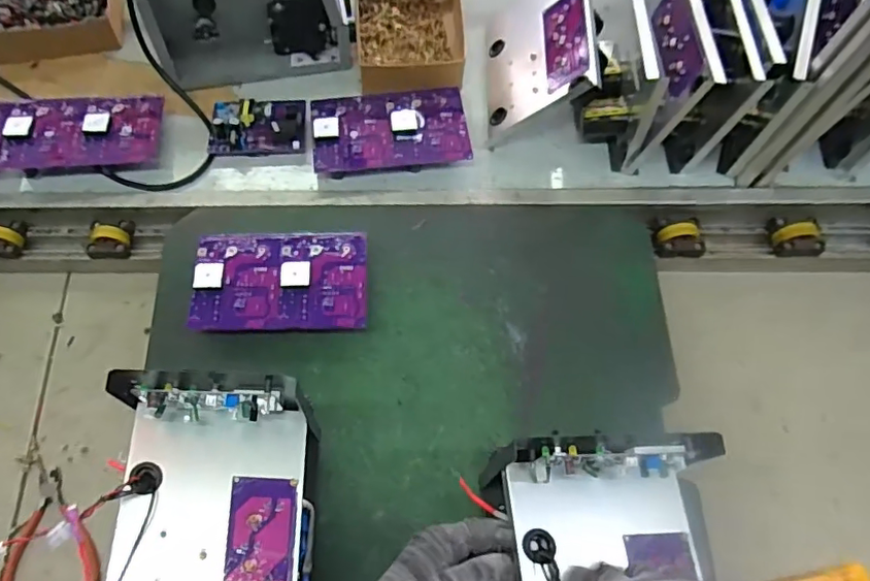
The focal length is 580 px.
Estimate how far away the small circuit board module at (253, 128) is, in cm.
77.1
